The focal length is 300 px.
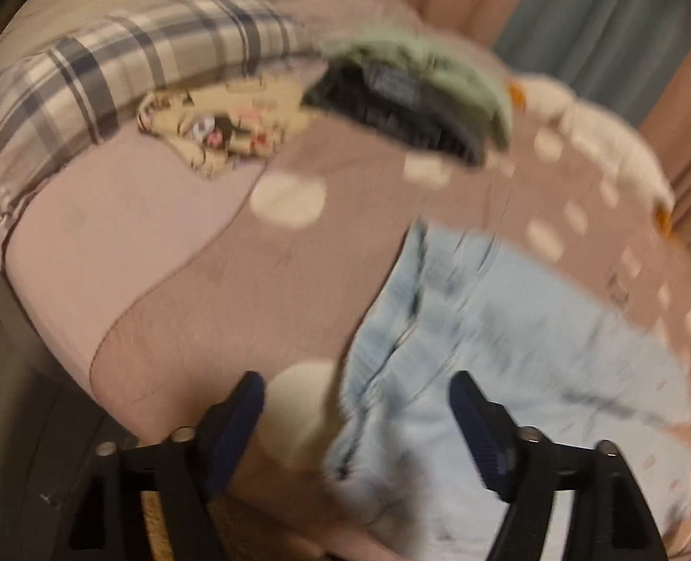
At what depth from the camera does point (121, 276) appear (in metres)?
0.192

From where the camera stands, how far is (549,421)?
19.1cm

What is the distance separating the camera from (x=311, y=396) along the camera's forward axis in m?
0.177

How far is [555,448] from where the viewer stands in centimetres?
5.9

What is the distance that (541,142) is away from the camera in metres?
0.485

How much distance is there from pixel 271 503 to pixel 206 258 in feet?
0.589

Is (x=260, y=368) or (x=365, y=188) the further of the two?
(x=365, y=188)

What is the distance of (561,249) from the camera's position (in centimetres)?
35.4

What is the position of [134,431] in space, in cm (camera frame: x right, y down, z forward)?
(-13.9, 9.4, 13.8)

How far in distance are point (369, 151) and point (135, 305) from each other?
1.011ft

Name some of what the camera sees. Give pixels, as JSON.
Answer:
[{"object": "pants", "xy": [481, 351]}]

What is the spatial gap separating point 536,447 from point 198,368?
18.4 centimetres

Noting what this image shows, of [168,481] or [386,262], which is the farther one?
[386,262]

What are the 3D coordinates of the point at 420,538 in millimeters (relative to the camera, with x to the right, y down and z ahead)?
(44, 156, 125)

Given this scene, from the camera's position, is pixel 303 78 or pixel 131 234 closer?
pixel 131 234

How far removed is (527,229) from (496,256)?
0.146m

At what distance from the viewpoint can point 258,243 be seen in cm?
23.5

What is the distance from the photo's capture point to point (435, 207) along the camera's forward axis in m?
0.319
